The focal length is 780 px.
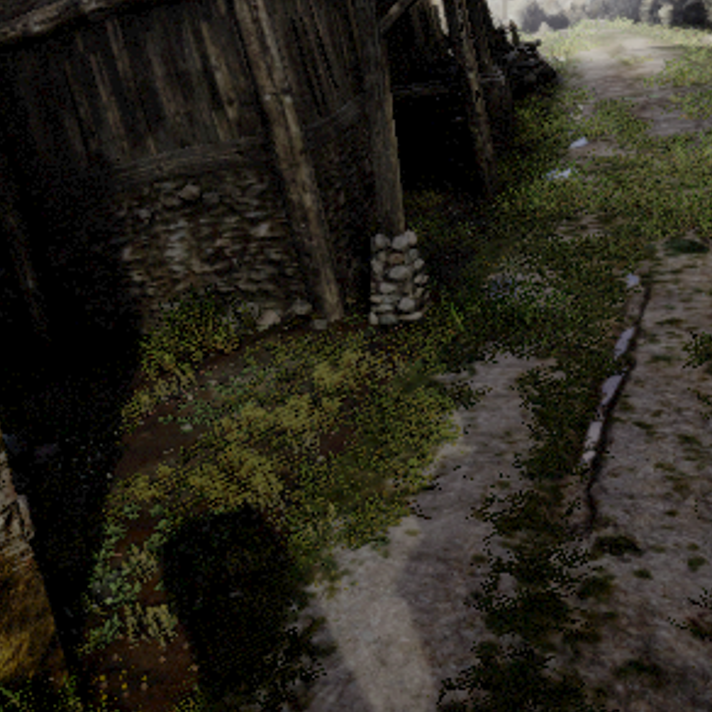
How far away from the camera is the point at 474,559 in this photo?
21.9 ft

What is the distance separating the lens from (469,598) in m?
6.29

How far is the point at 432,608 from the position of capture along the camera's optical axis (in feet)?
20.5

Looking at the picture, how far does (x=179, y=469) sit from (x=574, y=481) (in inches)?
169

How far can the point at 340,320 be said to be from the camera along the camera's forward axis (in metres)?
11.7

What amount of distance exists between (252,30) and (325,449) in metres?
5.91

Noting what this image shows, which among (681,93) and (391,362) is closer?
(391,362)

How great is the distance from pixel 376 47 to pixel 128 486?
635 cm

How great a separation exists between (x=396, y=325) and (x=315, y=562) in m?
4.93

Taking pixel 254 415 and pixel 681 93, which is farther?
pixel 681 93

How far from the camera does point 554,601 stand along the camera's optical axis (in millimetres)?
6188

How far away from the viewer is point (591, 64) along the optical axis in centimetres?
2763

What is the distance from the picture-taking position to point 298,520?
7.58 meters

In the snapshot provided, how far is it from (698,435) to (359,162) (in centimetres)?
876

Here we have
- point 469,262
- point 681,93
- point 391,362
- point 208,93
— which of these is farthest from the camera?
point 681,93

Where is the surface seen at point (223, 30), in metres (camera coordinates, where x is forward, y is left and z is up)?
(10.68, 1.88, 4.60)

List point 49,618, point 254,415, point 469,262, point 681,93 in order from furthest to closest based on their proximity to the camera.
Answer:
point 681,93, point 469,262, point 254,415, point 49,618

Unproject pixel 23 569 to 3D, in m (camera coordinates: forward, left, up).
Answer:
(5.75, 2.44, -1.54)

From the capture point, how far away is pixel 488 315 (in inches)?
408

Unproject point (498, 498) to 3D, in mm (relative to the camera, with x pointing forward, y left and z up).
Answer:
(7249, -1294, -1276)

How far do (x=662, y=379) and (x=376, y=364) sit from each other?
11.4ft

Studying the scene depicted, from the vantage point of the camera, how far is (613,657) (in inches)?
222

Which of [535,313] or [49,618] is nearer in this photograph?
[49,618]
